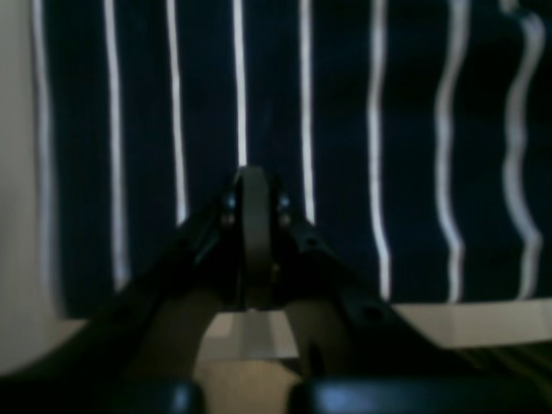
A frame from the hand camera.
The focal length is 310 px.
Query: Find a flat striped cloth. Give the pixel, then the depth in inches.
Result: (395, 143), 5.6 inches
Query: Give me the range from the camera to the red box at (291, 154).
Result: Not visible.
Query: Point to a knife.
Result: Not in the image.
